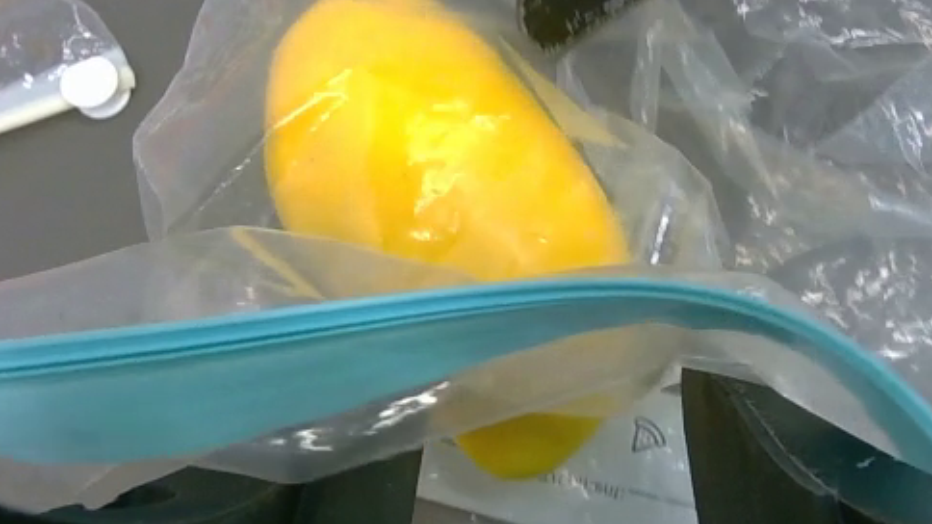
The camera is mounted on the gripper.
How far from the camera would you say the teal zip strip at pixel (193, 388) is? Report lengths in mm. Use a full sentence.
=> The teal zip strip at pixel (193, 388) lies at roughly 95 mm from the camera.
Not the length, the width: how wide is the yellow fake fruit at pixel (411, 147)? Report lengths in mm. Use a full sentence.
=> The width across the yellow fake fruit at pixel (411, 147) works out to 72 mm.
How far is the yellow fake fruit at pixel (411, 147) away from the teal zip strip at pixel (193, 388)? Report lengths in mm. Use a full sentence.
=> In the real scene, the yellow fake fruit at pixel (411, 147) and the teal zip strip at pixel (193, 388) are separated by 68 mm, point to point.
